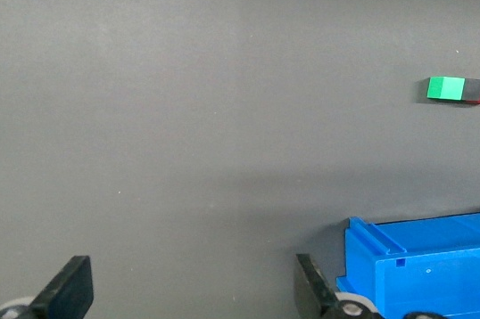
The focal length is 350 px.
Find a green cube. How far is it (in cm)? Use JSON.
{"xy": [443, 87], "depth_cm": 55.2}
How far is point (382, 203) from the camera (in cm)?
61.4
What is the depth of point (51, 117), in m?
0.559
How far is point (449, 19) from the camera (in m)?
0.561
